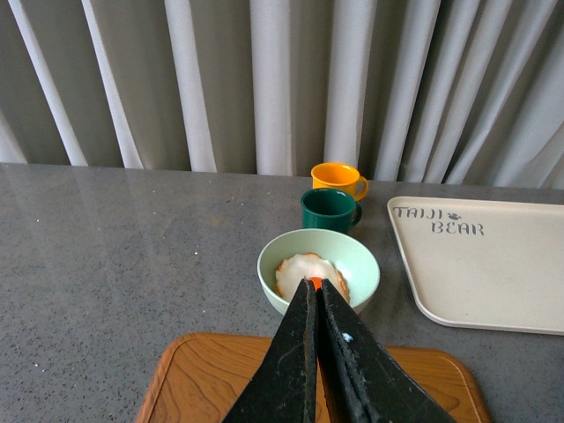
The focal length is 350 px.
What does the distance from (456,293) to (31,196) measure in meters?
0.681

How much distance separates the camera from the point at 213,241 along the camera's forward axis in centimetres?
50.2

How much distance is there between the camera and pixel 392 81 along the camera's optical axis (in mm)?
574

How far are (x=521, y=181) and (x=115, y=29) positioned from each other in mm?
743

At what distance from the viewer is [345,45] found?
0.533 meters

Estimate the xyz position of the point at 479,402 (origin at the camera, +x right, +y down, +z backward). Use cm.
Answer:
(16.8, 15.7, -29.5)

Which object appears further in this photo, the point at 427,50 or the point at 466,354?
the point at 427,50

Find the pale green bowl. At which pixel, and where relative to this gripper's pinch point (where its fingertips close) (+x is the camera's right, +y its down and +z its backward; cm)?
(357, 265), offset (7.8, 3.5, -30.2)

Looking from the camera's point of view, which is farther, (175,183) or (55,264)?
(175,183)

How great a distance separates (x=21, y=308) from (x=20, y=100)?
0.466m

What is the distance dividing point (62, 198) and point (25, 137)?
20.6 cm

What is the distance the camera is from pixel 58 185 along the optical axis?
2.096ft

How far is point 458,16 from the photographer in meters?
0.489

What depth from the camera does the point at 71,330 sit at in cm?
36.8

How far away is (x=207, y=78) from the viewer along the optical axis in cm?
56.9

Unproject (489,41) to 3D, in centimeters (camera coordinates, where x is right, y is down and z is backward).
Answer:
(30.2, -25.4, -50.6)

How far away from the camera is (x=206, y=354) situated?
13.00 inches

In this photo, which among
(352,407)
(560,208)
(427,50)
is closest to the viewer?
(352,407)
